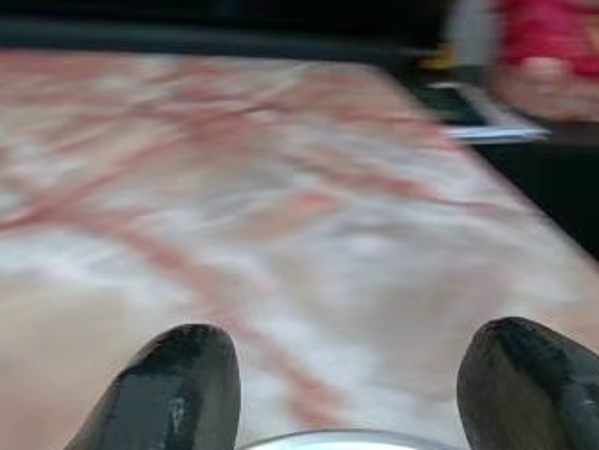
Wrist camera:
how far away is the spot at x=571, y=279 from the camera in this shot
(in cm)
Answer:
40.4 centimeters
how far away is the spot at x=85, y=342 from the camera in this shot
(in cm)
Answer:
30.7 centimeters
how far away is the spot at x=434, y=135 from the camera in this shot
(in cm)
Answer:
60.3 centimeters
